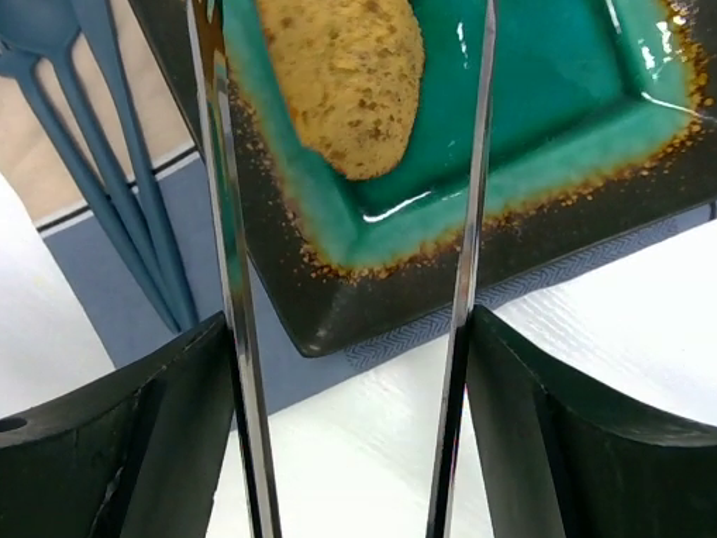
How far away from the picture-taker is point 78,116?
23.2 cm

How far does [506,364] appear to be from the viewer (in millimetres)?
102

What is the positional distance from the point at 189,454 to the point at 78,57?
196 millimetres

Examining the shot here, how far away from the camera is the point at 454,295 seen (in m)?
0.220

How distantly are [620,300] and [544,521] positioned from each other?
176 millimetres

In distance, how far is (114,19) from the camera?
224 millimetres

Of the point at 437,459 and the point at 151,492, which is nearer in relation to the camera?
the point at 151,492

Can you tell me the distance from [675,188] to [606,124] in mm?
34

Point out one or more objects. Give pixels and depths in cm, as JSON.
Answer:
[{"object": "bread", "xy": [334, 31], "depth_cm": 18.1}]

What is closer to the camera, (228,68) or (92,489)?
(92,489)

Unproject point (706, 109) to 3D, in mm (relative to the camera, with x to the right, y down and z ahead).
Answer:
(127, -58, 196)

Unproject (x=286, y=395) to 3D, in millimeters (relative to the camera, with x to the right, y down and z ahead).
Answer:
(-33, 57, 257)

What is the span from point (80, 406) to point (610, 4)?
21.0 cm

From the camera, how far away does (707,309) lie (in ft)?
0.753

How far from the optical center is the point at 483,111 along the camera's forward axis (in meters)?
0.209

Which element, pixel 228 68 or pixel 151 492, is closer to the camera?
pixel 151 492

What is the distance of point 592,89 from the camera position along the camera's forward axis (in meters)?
0.204

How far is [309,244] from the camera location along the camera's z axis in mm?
223
